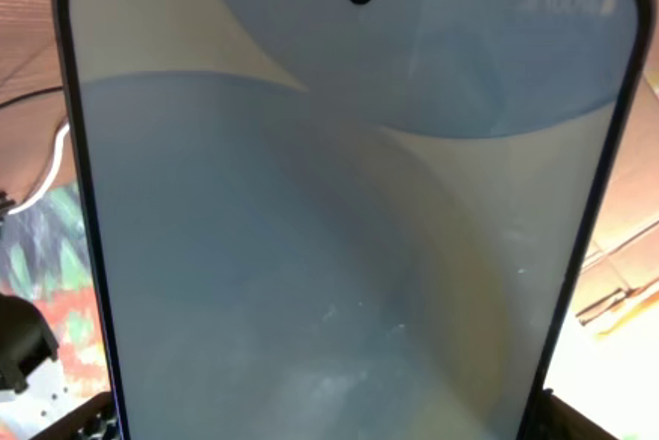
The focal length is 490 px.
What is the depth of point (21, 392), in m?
0.451
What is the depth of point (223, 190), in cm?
7.0
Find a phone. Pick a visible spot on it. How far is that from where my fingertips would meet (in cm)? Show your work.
Where the fingertips would meet: at (306, 420), depth ≈ 9.5 cm
Phone: at (348, 127), depth ≈ 6.6 cm
Forward = object depth - fingertip depth = 6.6 - 9.5 = -2.9 cm
Right of the fingertips ≈ 0.6 cm
Down from the fingertips ≈ -5.0 cm
Total distance = √(forward² + right² + down²) = √((-2.9)² + 0.6² + (-5.0)²) = 5.8 cm
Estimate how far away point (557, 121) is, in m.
0.065
